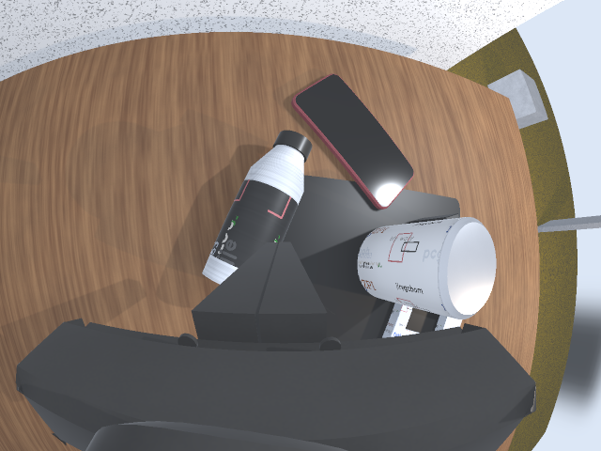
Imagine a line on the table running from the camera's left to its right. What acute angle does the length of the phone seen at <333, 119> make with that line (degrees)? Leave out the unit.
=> 47
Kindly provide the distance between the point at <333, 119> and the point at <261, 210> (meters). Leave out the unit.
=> 0.129
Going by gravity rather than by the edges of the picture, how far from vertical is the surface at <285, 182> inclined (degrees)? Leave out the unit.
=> 82
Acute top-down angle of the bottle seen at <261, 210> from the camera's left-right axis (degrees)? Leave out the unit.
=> 67
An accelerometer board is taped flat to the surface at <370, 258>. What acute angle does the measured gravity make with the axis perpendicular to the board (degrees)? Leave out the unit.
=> 90
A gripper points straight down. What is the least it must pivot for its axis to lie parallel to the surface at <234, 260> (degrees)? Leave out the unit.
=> 73
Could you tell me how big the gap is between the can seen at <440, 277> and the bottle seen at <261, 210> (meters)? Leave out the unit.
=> 0.077
